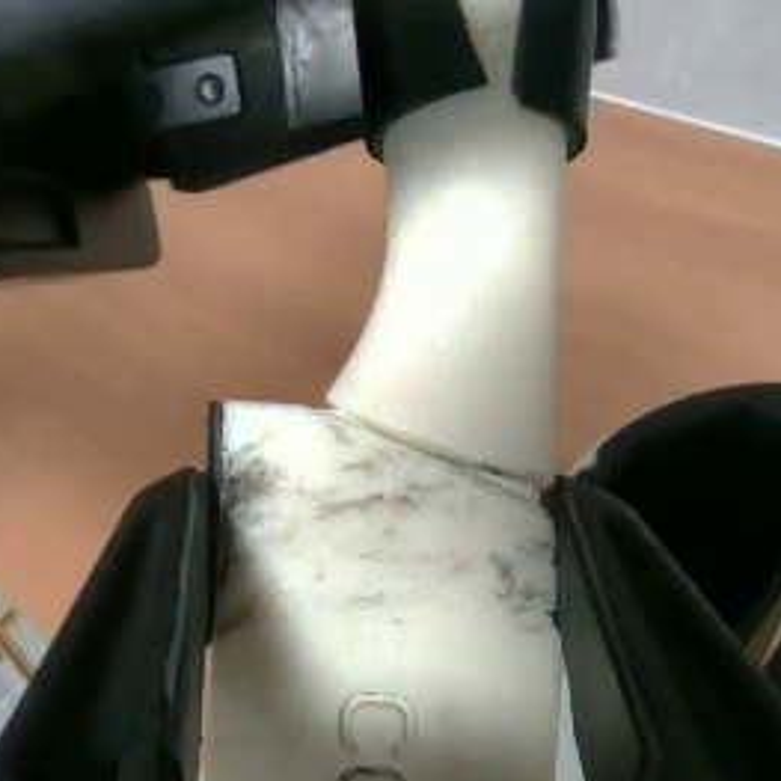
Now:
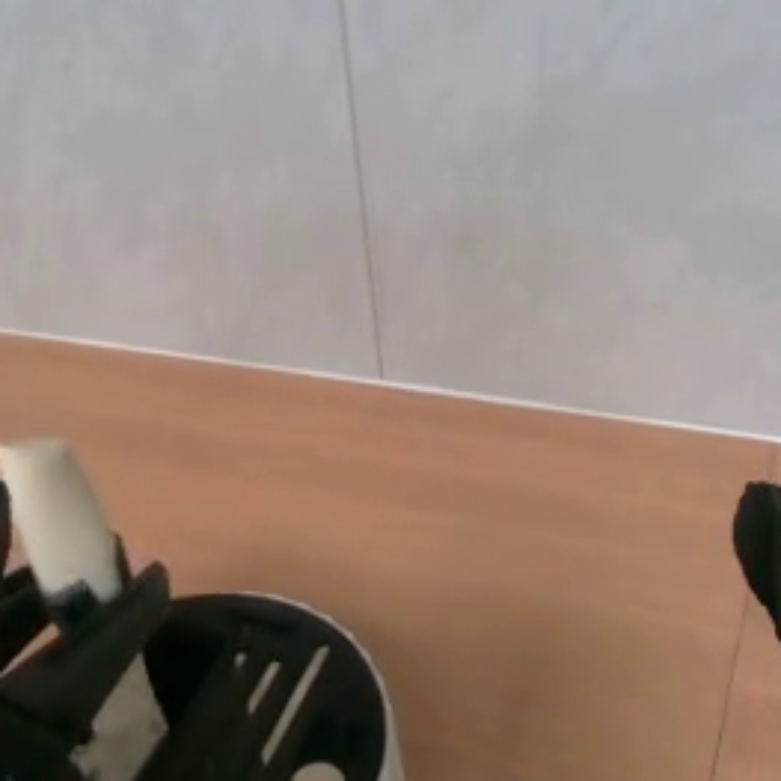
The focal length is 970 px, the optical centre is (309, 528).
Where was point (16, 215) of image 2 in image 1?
out of view
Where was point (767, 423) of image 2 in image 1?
out of view
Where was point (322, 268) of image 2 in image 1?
out of view
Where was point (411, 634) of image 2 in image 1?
out of view
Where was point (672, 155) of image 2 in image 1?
out of view
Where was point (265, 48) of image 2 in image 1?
out of view
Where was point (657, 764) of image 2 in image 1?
out of view
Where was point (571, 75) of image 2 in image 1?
out of view
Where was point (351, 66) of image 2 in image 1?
out of view
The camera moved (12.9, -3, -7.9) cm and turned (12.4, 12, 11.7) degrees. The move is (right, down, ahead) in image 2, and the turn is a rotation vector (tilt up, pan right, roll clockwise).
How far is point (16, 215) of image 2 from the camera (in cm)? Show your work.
Same point in image 1: out of view, so can't triangulate
Estimated depth ≈ 86.1 cm
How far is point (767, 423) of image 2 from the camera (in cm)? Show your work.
Same point in image 1: out of view, so can't triangulate
Estimated depth ≈ 68.8 cm
